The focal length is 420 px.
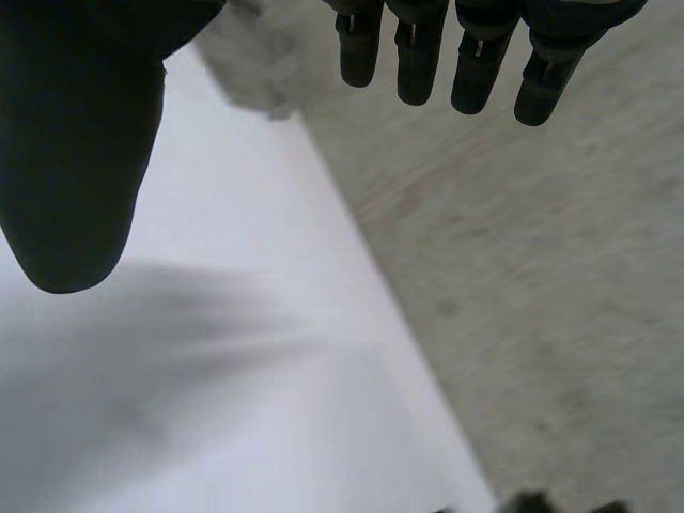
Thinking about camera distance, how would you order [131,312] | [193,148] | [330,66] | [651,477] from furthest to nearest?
[330,66], [651,477], [193,148], [131,312]

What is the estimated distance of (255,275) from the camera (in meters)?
0.347

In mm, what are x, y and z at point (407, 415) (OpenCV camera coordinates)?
(77, 180, 465)

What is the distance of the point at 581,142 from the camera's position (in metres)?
0.584

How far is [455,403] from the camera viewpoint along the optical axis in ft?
2.028

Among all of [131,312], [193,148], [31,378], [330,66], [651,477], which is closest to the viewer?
[31,378]

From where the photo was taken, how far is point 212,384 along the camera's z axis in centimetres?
24.2

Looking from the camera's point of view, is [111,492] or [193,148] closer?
[111,492]

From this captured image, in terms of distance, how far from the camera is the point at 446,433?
1.795ft

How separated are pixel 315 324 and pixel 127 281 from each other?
192 mm

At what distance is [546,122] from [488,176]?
4.31 inches

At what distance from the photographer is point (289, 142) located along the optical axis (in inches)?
24.93

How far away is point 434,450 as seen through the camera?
47.9 cm

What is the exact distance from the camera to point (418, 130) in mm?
688

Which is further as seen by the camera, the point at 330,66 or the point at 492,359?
the point at 330,66

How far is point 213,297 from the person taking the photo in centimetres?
28.4

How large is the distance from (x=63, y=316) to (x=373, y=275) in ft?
1.634

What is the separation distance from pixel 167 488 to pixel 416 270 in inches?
20.64

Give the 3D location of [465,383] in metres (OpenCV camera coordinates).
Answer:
(0.186, 0.191, 0.616)

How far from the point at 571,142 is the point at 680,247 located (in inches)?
7.54

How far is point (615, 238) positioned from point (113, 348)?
596mm

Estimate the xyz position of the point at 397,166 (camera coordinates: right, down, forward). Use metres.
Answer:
(0.097, -0.144, 0.697)

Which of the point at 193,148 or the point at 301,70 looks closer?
the point at 193,148
